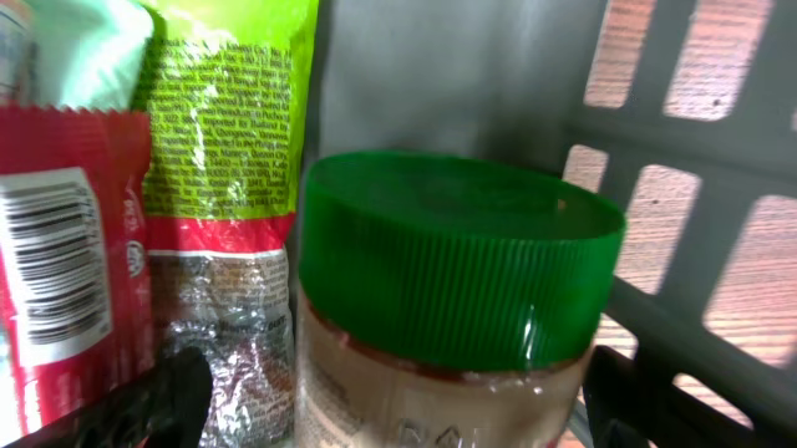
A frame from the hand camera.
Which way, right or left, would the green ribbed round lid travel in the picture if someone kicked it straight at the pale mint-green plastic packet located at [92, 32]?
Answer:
left
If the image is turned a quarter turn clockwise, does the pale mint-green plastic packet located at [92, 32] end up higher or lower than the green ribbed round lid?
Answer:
higher
